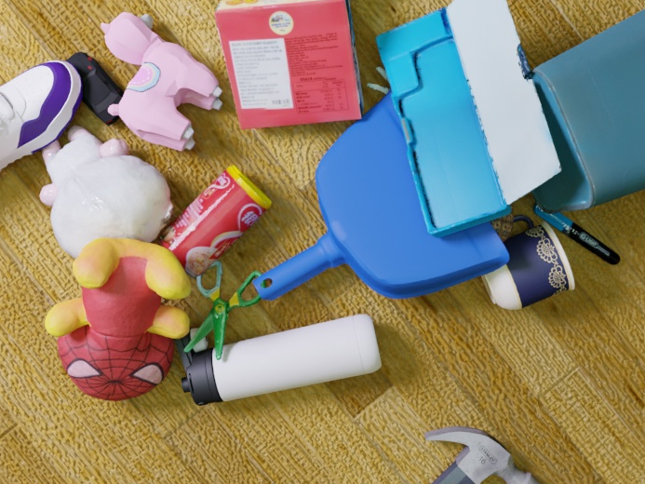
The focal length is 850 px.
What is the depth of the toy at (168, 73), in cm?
97.0
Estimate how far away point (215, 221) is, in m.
0.949
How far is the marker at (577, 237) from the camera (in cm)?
102.1
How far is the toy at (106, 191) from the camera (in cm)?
96.8
